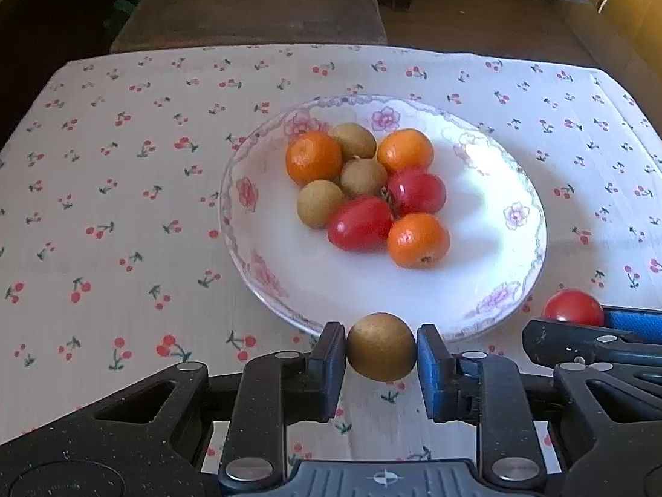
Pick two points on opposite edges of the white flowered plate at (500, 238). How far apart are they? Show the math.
Real size ≈ 18.2 cm
Edges: (219, 211), (545, 222)
Size in pixels = √((545 − 219)² + (222 − 211)²) = 326 px
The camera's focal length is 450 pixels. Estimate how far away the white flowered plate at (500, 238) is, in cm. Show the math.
Depth = focal length × real size ÷ size in pixels = 450 × 18.2 ÷ 326 = 25.1 cm
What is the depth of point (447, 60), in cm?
39.4
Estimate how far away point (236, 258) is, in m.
0.209
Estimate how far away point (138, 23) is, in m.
0.385
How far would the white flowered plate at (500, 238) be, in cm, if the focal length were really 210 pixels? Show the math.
Depth = focal length × real size ÷ size in pixels = 210 × 18.2 ÷ 326 = 11.7 cm
